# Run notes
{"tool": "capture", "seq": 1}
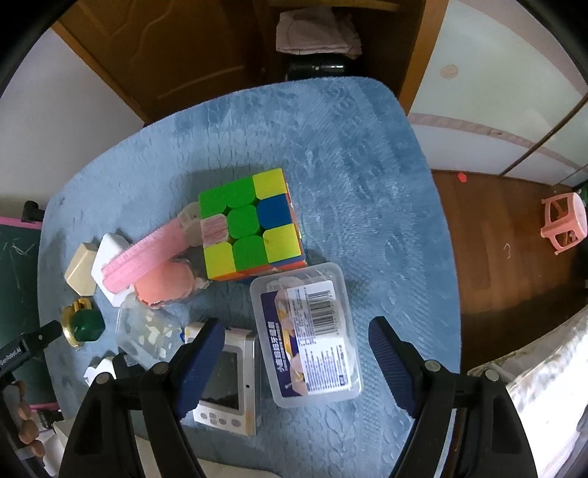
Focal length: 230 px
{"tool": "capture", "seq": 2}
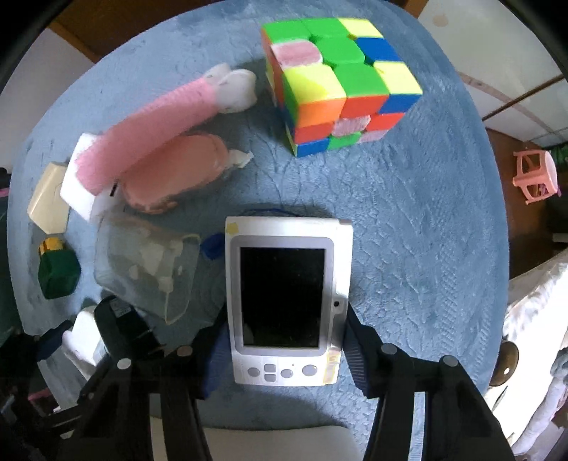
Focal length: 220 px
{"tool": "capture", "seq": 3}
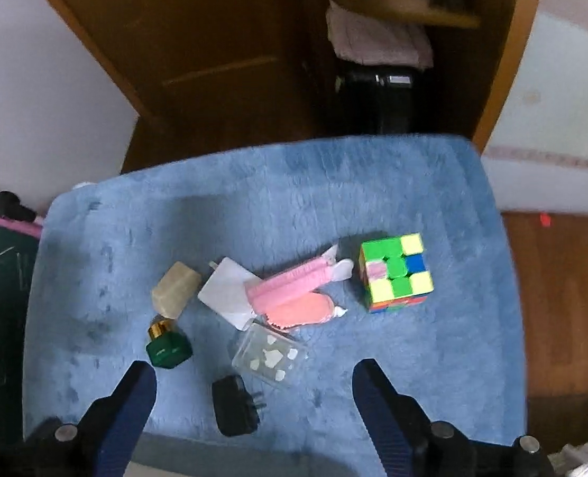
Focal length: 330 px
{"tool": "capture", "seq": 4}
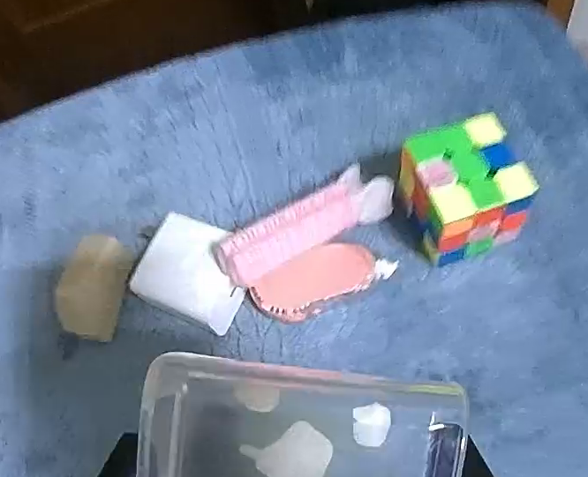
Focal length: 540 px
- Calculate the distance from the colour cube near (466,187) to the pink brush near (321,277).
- 9.1 centimetres.
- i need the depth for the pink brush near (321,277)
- 29.4 centimetres.
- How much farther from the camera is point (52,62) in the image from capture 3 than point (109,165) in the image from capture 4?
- 41.9 centimetres.
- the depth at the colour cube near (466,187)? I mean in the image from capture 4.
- 26.4 centimetres.
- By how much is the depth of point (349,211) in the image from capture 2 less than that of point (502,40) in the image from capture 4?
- 27.5 centimetres.
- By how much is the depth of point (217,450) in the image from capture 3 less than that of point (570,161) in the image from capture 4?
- 4.8 centimetres.
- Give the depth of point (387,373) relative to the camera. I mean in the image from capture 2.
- 6.1 centimetres.
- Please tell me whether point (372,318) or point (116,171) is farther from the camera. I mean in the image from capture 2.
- Point (372,318).
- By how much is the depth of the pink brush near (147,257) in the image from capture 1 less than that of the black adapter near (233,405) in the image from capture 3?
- 12.4 centimetres.
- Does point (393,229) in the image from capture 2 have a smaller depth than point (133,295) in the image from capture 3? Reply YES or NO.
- YES.
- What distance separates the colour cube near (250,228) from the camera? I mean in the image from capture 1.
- 12.1 centimetres.
